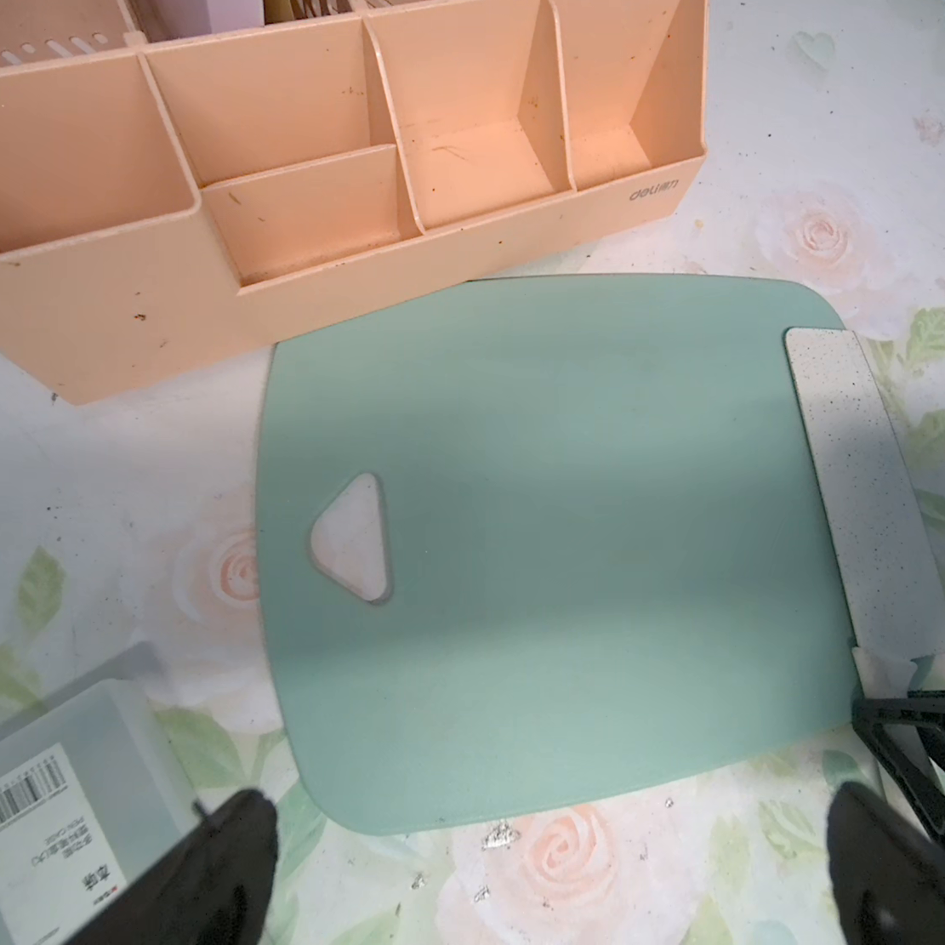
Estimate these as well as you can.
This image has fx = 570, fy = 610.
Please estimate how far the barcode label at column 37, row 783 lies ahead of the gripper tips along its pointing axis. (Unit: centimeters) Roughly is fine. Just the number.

7

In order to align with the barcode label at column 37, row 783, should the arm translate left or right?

left

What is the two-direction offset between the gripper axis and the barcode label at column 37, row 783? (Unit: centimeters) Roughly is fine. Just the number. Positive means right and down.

[-18, 10]

